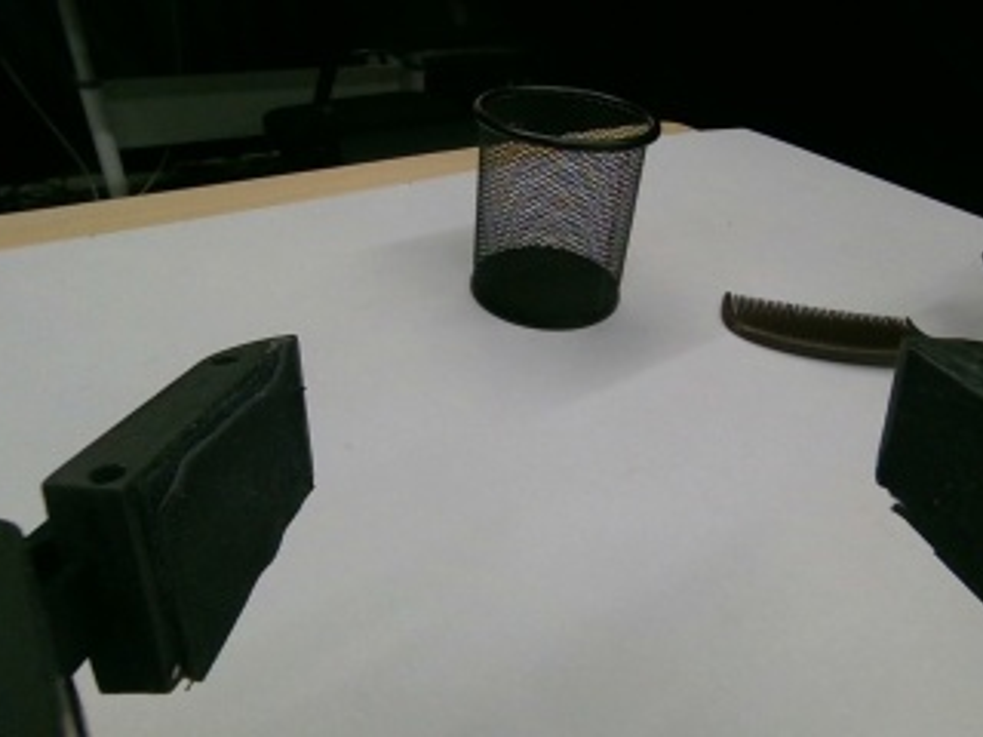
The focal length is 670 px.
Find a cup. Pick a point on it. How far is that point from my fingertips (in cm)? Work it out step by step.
Where the fingertips would meet: pixel (611, 380), depth ≈ 11.2 cm
Cup: pixel (560, 284), depth ≈ 33.0 cm
Forward = object depth - fingertip depth = 33.0 - 11.2 = 21.8 cm
Right of the fingertips ≈ -0.6 cm
Down from the fingertips ≈ -4.4 cm
Total distance = sqrt(forward^2 + right^2 + down^2) = sqrt(21.8^2 + (-0.6)^2 + (-4.4)^2) = 22.2 cm
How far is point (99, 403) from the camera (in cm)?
26.4
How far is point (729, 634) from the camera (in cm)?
21.3
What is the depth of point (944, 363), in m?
0.088
